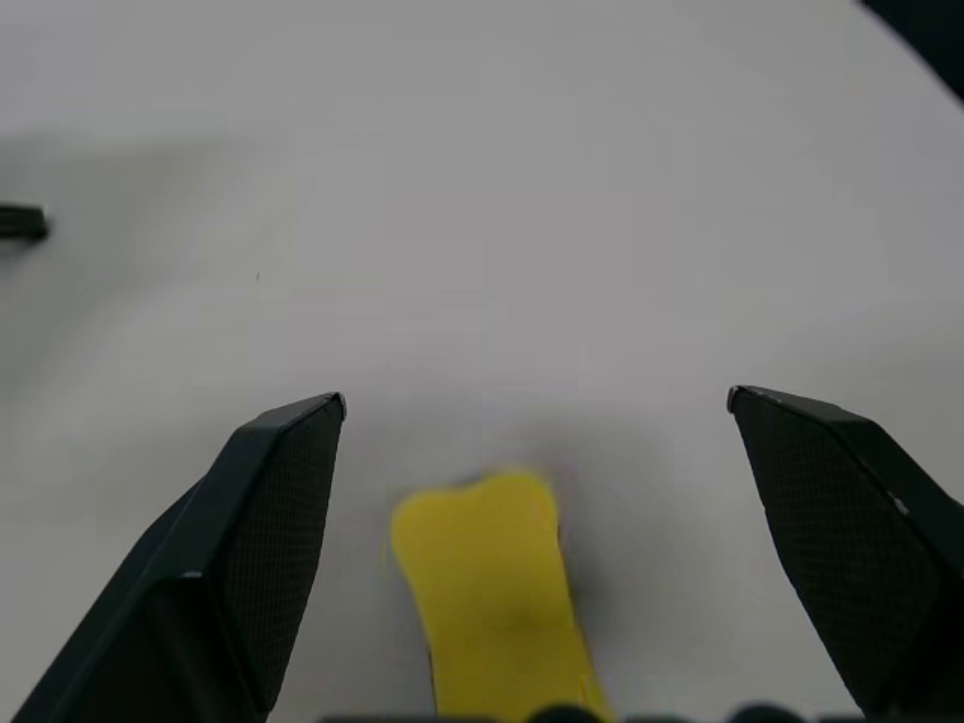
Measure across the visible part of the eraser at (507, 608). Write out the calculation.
Real size ≈ 3.1 cm
Endpoints: (424, 630), (569, 592)
Size in the image = √((569 - 424)² + (630 - 592)²) = 150 px
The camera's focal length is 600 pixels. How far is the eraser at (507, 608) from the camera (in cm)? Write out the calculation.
Distance = focal length · real size / size in the image = 600 · 3.1 / 150 = 12.4 cm
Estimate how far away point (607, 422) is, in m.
0.159
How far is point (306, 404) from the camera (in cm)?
9.7
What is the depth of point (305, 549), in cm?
8.2
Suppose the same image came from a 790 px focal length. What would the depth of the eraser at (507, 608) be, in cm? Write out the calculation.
Distance = focal length · real size / size in the image = 790 · 3.1 / 150 = 16.3 cm
